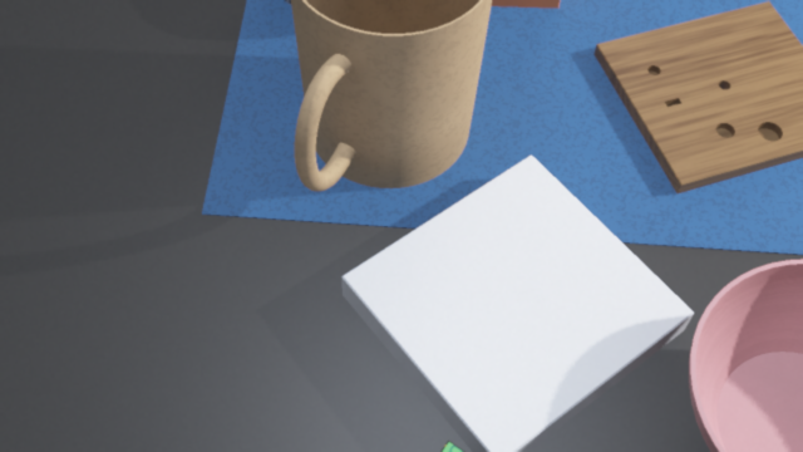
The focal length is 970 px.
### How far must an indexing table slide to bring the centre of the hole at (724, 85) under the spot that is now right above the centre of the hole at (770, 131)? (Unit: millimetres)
39

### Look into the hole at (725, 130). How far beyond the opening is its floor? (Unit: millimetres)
5

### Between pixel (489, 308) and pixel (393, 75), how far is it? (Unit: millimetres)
120

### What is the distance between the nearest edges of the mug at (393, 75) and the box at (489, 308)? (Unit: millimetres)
29

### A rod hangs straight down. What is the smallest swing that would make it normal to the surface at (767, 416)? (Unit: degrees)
0

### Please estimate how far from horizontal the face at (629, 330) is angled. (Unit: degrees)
0

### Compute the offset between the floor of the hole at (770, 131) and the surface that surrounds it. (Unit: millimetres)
6

